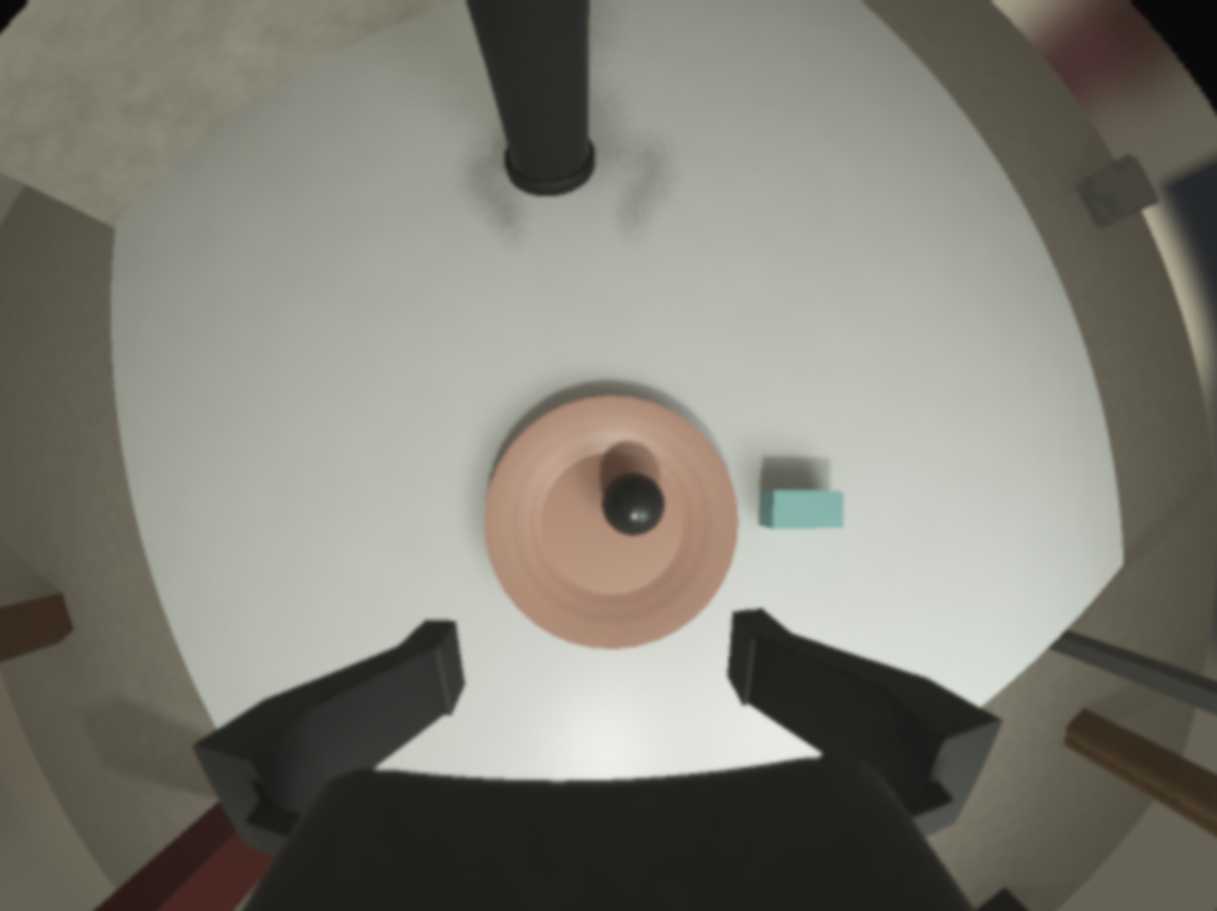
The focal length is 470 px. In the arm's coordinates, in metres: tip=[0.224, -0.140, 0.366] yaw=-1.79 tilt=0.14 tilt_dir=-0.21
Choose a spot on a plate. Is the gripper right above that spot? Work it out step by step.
Plate: pixel (574, 542)
Where the gripper would land: (591, 539)
Offset right in the picture ≈ -0.014 m
Offset up in the picture ≈ -0.001 m
Picture right, in the arm's axes = (cos(yaw), sin(yaw)) = (cos(-1.79), sin(-1.79)) = (-0.217, -0.976)
Picture up, in the arm's axes = (-sin(yaw), cos(yaw)) = (0.976, -0.217)
Move = offset right · picture right + offset up · picture up = -0.014 · (-0.217, -0.976) + (-0.001) · (0.976, -0.217) = (0.002, 0.014) m
Goal = tip + move = (0.224, -0.140) + (0.002, 0.014) = (0.226, -0.126) m
Distance to move = √(0.002² + 0.014²) = 0.014 m
Lined up (within 0.02 m)? 0.014 < 0.02, so yes
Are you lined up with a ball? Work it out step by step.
Ball: pixel (634, 503)
Where the gripper would land: (591, 539)
Offset right in the picture ≈ 0.032 m
Offset up in the picture ≈ 0.032 m
Picture right, in the arm's axes = (cos(yaw), sin(yaw)) = (cos(-1.79), sin(-1.79)) = (-0.217, -0.976)
Picture up, in the arm's axes = (-sin(yaw), cos(yaw)) = (0.976, -0.217)
Move = offset right · picture right + offset up · picture up = 0.032 · (-0.217, -0.976) + 0.032 · (0.976, -0.217) = (0.024, -0.038) m
Goal = tip + move = (0.224, -0.140) + (0.024, -0.038) = (0.248, -0.178) m
Distance to move = √(0.024² + (-0.038)²) = 0.045 m
Lined up (within 0.02 m)? 0.045 ≥ 0.02, so no
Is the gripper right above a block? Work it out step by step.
Block: pixel (800, 510)
Where the gripper would land: (591, 539)
Offset right in the picture ≈ 0.174 m
Offset up in the picture ≈ 0.021 m
Picture right, in the arm's axes = (cos(yaw), sin(yaw)) = (cos(-1.79), sin(-1.79)) = (-0.217, -0.976)
Picture up, in the arm's axes = (-sin(yaw), cos(yaw)) = (0.976, -0.217)
Move = offset right · picture right + offset up · picture up = 0.174 · (-0.217, -0.976) + 0.021 · (0.976, -0.217) = (-0.017, -0.174) m
Goal = tip + move = (0.224, -0.140) + (-0.017, -0.174) = (0.207, -0.314) m
Distance to move = √((-0.017)² + (-0.174)²) = 0.175 m
Lined up (within 0.02 m)? 0.175 ≥ 0.02, so no
